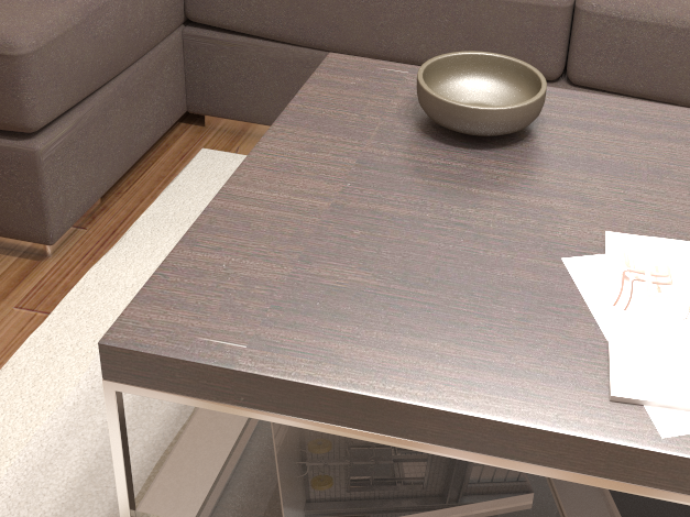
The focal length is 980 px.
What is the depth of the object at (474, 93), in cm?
166.2
